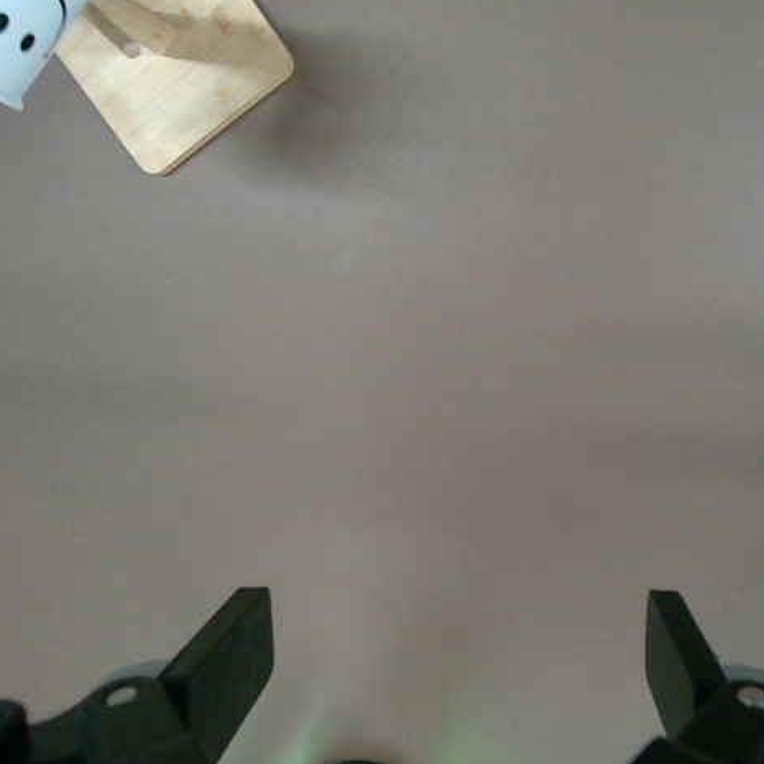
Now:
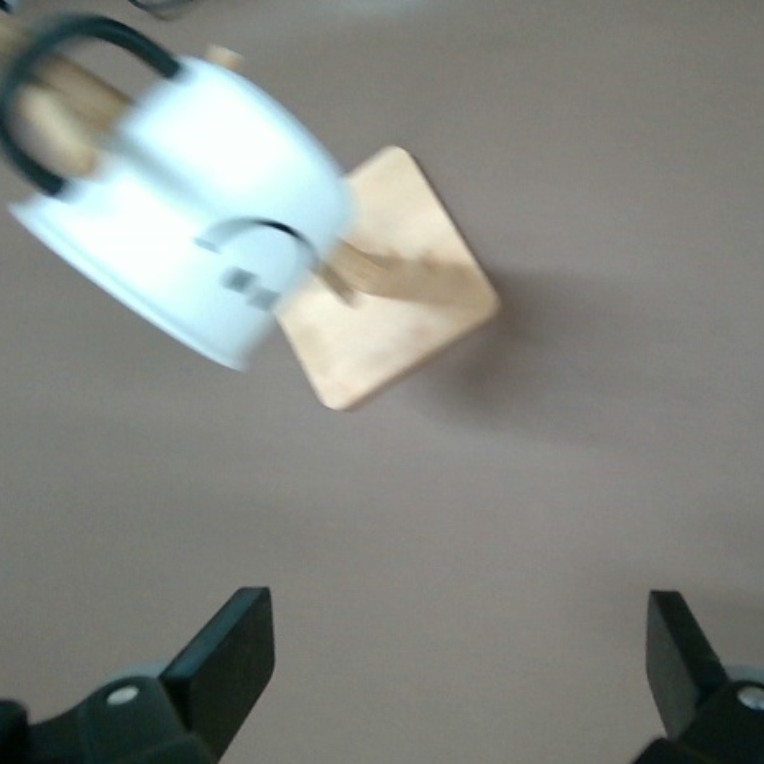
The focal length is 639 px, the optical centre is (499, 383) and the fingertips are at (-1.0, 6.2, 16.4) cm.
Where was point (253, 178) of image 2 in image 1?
out of view
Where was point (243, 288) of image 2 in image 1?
[9, 31]
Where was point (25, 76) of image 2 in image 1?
out of view
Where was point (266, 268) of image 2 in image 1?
[27, 14]
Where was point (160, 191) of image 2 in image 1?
out of view
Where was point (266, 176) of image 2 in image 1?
out of view
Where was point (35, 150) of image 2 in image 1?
out of view
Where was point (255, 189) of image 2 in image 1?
out of view
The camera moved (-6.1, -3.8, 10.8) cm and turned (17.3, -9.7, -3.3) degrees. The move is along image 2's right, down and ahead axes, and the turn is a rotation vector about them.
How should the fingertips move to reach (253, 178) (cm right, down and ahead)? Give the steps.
In image 1: out of view, so can't triangulate
Depth by eye ≈ 22.7 cm
Right of the camera = (x − centre x) × depth / focal length = (253 − 499) × 22.7 / 639 = -8.7 cm
Down from the camera = (y − centre y) × depth / focal length = (178 − 383) × 22.7 / 639 = -7.3 cm
Offset = (right, down, depth) − fingertips = (-8.7, -7.3, 22.7) − (-1.0, 6.2, 16.4) = (-7.7, -13.5, 6.3) cm
Would the fingertips close on that exact spot? no
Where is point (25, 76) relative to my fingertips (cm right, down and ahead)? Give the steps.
In image 1: out of view, so can't triangulate
Depth by eye ≈ 20.3 cm
Right of the camera ≈ -15.2 cm
Down from the camera ≈ -9.9 cm
Offset = (right, down, depth) − fingertips = (-15.2, -9.9, 20.3) − (-1.0, 6.2, 16.4) = (-14.2, -16.1, 3.9) cm
Would the fingertips close on that exact spot? no
